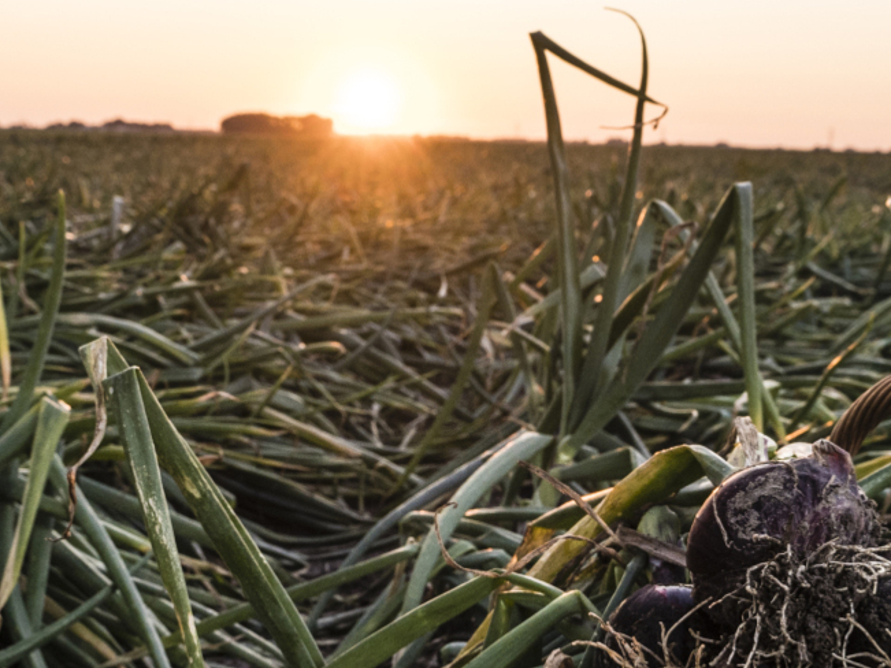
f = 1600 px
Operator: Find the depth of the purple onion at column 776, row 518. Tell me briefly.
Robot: Approximately 63.2cm.
